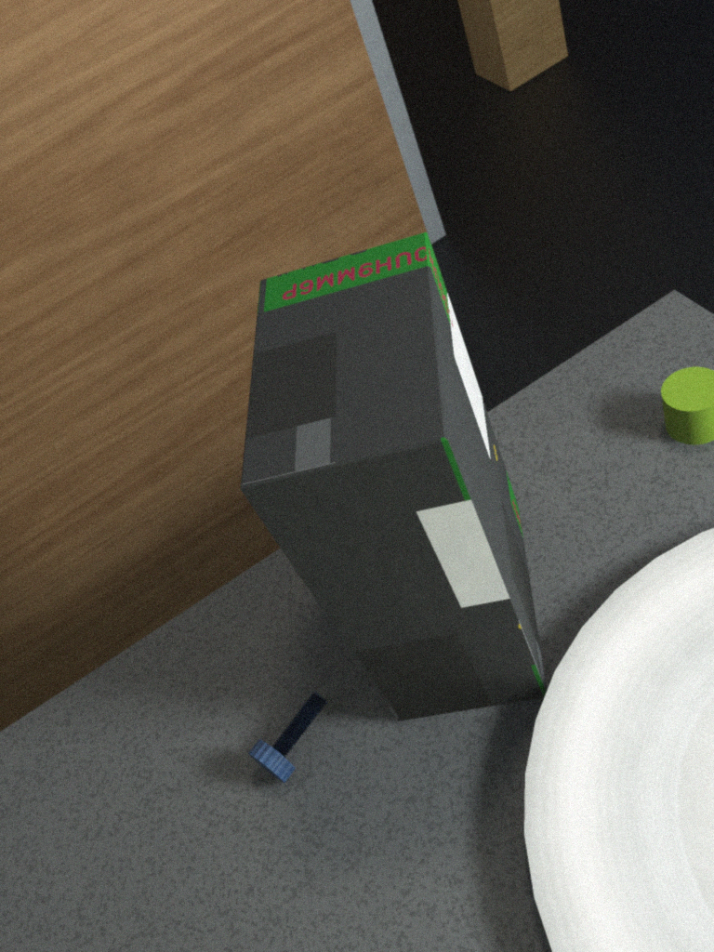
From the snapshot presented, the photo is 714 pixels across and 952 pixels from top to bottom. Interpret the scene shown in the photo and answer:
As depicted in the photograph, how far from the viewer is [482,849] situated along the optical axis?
13.38 inches

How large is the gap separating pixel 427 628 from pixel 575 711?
70 mm

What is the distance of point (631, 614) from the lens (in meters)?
0.365

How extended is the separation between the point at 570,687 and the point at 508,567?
0.197ft

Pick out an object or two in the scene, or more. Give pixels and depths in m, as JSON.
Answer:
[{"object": "box", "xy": [390, 481], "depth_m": 0.267}]

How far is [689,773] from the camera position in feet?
1.079

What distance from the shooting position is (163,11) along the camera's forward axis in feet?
2.060

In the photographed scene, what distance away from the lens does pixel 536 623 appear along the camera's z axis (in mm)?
391

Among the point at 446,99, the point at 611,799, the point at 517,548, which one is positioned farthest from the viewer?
the point at 446,99

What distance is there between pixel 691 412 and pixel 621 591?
0.299ft

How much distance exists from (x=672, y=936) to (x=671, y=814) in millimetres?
40

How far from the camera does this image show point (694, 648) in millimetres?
352

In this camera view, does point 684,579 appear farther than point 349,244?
No

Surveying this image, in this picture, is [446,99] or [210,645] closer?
[210,645]

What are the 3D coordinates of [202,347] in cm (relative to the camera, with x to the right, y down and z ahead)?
(-13.3, -11.0, 79.5)

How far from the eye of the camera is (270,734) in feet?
1.310

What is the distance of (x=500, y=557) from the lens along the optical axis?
0.315 m

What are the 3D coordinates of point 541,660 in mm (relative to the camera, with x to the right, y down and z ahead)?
(74, 74, 374)
